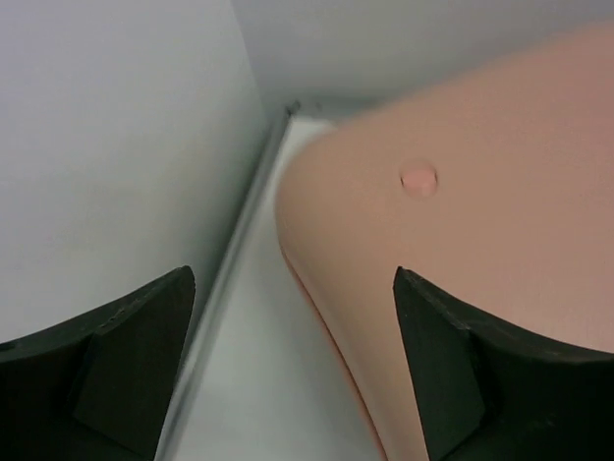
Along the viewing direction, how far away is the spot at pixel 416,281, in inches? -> About 4.9 in from the camera.
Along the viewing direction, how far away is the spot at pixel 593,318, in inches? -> About 9.3 in from the camera.
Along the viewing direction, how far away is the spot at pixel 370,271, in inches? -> About 10.6 in from the camera.
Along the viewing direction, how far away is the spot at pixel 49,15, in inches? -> About 12.1 in from the camera.
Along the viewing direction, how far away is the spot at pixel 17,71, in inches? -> About 11.5 in from the camera.
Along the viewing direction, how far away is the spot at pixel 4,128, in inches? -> About 11.4 in from the camera.
